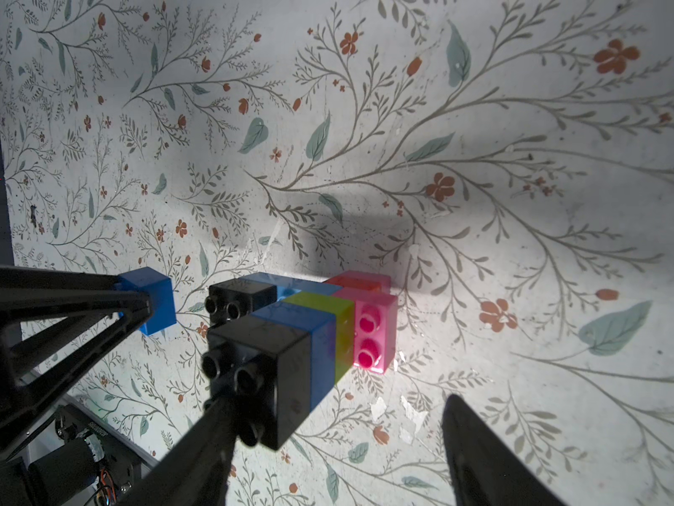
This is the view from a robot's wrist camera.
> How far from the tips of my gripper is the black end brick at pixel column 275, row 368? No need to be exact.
1 in.
